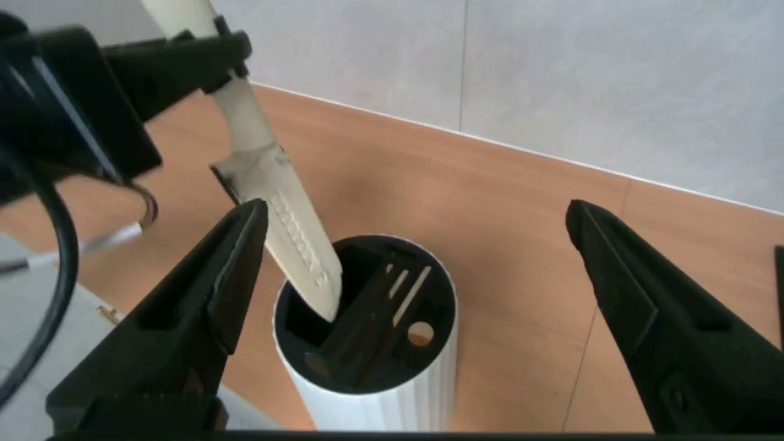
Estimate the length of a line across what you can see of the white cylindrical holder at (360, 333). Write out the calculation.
Real span ≈ 14.4 cm
Opposite edges: (275, 333), (457, 333)
Span in the image = 457 - 275 = 182 px
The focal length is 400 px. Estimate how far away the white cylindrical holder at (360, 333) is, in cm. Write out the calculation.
Depth = focal length · real span / span in the image = 400 · 14.4 / 182 = 31.6 cm
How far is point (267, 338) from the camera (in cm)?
52.6
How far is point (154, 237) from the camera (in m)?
0.692
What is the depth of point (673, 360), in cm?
7.7
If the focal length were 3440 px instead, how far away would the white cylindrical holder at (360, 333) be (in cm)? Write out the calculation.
Depth = focal length · real span / span in the image = 3440 · 14.4 / 182 = 272.2 cm
